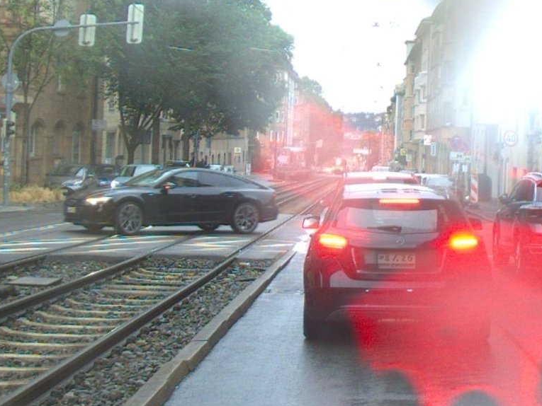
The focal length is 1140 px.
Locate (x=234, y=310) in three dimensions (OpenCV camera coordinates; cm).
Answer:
(-37, 108, 1217)

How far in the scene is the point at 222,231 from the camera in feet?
89.7

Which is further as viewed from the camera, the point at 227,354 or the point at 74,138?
the point at 74,138

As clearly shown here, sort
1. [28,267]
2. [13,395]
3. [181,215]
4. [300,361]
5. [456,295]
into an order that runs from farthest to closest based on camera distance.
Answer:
[181,215]
[28,267]
[456,295]
[300,361]
[13,395]

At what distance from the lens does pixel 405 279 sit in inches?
404

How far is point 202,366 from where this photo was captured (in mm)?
9285

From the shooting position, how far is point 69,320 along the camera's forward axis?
12.9m

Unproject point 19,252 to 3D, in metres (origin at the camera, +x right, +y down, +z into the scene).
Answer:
(-4.14, 0.78, 19.63)

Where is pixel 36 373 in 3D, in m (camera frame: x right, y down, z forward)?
(-1.89, 1.32, 9.61)

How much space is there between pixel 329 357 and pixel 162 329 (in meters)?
2.36

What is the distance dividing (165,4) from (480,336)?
169 ft

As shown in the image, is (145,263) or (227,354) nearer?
(227,354)

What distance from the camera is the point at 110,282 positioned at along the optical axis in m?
16.9

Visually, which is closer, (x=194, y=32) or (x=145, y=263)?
(x=145, y=263)

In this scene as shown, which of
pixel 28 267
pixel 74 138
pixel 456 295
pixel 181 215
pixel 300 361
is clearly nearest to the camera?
pixel 300 361

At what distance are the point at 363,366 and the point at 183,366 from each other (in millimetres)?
1956

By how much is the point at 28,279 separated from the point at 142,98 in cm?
4362

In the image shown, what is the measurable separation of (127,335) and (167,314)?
6.16ft

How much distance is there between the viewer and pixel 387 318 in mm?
10305

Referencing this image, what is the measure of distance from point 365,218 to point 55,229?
17.2m

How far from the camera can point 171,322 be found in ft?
39.9

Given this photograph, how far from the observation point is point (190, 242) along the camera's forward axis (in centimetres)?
2307

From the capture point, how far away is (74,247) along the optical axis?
21.4m
